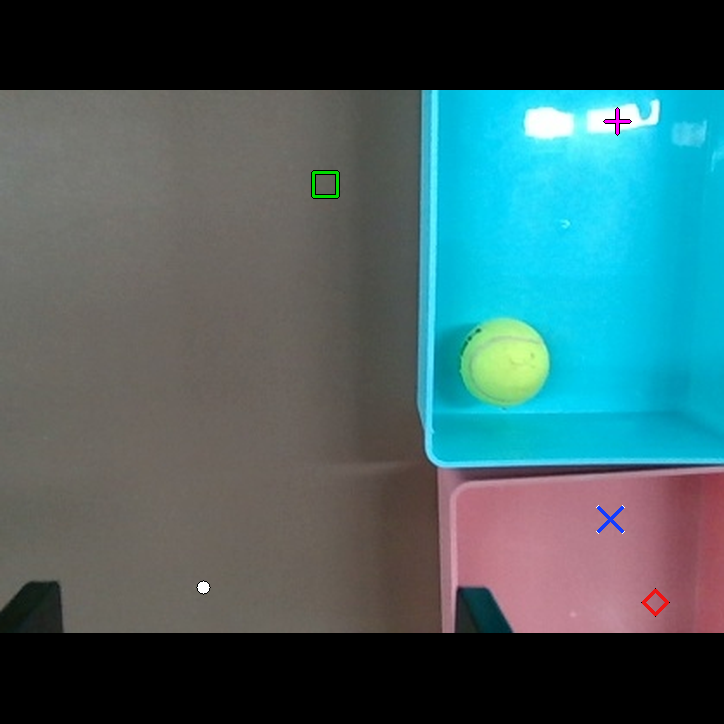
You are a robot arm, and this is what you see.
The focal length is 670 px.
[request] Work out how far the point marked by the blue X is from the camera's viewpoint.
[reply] It's roughly 578 millimetres from the lens.
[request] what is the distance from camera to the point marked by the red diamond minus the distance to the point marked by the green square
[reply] The point marked by the red diamond is 85 millimetres farther back.
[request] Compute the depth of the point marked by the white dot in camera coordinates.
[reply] 565 millimetres from the camera.
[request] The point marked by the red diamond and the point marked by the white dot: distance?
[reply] Somewhere around 391 millimetres.
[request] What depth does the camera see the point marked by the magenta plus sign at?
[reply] I'd say 520 millimetres.
